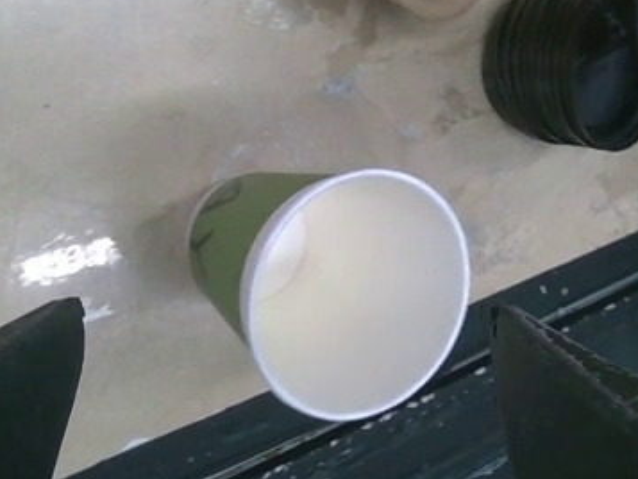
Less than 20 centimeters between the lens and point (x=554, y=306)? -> No.
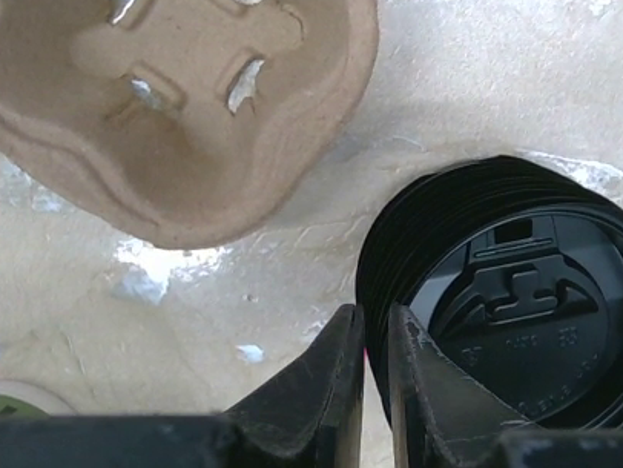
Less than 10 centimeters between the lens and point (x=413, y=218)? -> No.
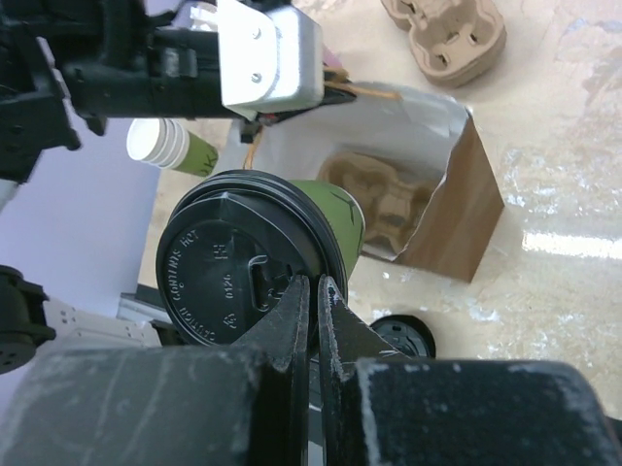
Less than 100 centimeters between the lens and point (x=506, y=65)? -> Yes.
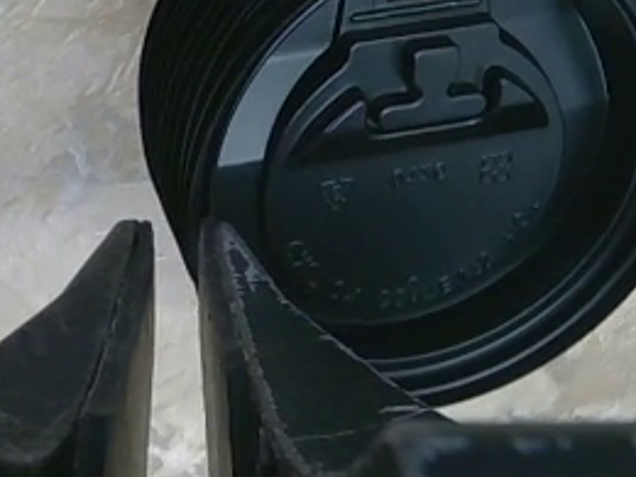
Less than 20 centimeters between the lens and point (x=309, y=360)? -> Yes.
